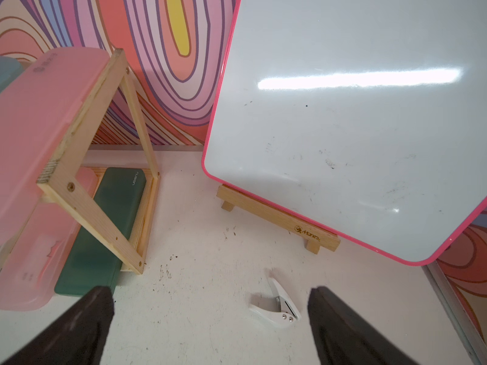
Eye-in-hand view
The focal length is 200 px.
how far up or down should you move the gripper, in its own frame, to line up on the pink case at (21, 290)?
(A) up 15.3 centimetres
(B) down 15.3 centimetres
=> B
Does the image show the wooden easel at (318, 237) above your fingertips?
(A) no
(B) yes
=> B
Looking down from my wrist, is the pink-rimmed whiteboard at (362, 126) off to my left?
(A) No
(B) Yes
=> A
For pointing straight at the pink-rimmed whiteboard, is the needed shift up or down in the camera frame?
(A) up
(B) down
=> A
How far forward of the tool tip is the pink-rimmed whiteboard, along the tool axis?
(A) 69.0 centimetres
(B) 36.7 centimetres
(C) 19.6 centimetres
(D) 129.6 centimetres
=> C
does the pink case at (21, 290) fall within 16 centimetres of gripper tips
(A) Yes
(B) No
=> B
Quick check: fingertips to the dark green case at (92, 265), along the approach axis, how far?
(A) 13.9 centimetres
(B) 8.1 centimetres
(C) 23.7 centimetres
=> A
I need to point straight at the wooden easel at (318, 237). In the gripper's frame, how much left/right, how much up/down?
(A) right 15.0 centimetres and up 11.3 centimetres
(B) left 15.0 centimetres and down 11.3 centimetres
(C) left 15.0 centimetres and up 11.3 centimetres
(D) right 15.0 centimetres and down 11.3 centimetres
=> D
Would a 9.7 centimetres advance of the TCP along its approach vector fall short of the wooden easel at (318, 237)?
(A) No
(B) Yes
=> B
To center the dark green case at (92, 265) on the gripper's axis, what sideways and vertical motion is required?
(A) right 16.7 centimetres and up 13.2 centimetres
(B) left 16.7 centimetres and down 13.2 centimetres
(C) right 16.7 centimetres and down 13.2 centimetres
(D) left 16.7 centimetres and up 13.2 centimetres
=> B
